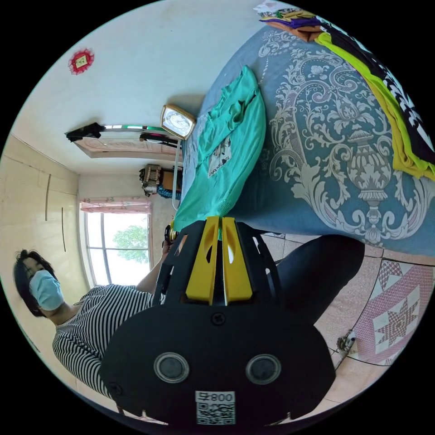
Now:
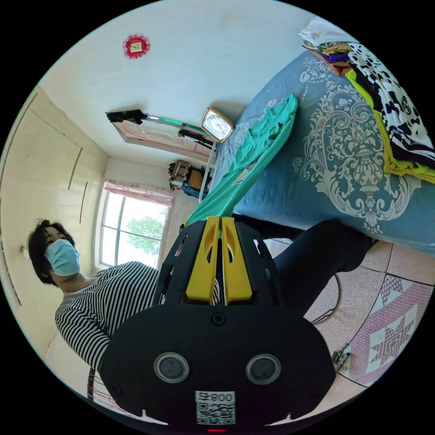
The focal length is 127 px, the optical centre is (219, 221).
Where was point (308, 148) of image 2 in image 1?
[276, 135]
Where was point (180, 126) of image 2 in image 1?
[141, 130]
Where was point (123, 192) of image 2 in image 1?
[100, 209]
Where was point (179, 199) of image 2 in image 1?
[157, 203]
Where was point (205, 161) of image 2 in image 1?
[173, 161]
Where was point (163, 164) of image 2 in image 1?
[133, 172]
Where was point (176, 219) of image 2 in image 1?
[158, 225]
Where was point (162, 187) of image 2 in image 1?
[138, 195]
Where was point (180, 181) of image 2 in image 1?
[153, 186]
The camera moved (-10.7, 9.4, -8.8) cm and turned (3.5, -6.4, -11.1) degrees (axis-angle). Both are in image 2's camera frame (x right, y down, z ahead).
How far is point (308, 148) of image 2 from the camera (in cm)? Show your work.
Same point in image 1: (276, 135)
Lens distortion: too large to triangulate
Depth by eye ≈ 38.8 cm
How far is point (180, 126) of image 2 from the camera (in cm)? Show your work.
Same point in image 1: (141, 130)
Lens distortion: too large to triangulate
Depth by eye ≈ 171.6 cm
